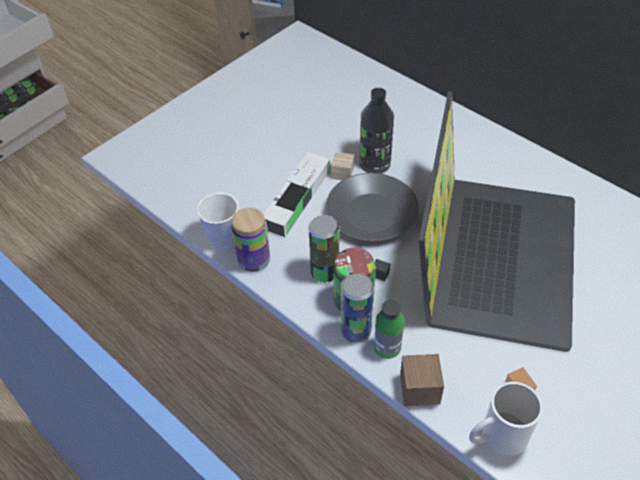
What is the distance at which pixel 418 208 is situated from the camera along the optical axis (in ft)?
4.784

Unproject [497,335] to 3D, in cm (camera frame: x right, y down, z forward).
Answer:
(30.1, 16.2, 125.2)

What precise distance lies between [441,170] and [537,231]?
269 mm

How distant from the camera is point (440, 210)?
1285 millimetres

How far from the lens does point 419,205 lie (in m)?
1.463

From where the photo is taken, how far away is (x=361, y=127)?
1.451 meters

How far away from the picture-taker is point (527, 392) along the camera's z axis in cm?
110.0

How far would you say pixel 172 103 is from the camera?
1.681 metres

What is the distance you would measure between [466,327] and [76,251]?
149.9cm

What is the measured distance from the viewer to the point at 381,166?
1.505m

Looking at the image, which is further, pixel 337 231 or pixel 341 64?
pixel 341 64

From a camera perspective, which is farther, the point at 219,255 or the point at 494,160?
the point at 494,160

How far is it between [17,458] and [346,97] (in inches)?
49.04

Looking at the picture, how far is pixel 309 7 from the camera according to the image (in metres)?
1.818

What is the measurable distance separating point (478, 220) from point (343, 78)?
0.522m

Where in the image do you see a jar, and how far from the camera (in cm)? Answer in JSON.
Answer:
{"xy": [251, 239], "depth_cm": 128.8}

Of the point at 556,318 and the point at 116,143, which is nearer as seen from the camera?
the point at 556,318

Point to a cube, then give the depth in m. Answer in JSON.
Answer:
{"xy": [342, 166], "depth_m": 1.482}

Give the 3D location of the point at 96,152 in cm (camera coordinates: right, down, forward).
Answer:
(-47.9, -18.7, 158.2)
